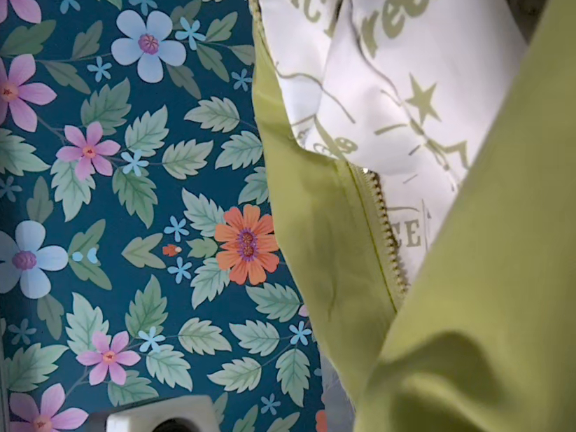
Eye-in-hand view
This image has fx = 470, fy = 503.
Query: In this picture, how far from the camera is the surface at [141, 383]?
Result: 24.1 inches.
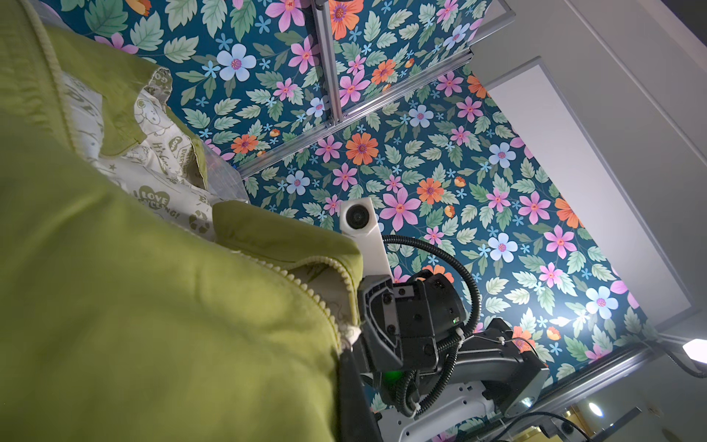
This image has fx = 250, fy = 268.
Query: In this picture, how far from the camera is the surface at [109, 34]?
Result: 16.0 inches.
